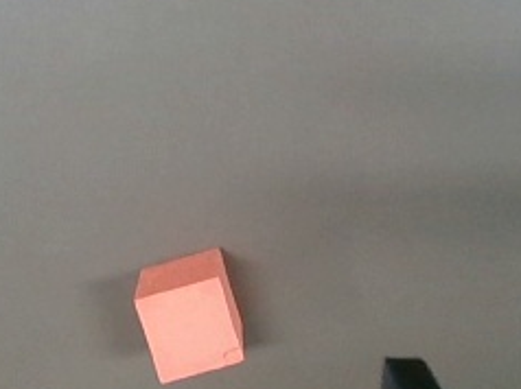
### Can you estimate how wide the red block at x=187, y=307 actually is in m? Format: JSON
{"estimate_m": 0.063}

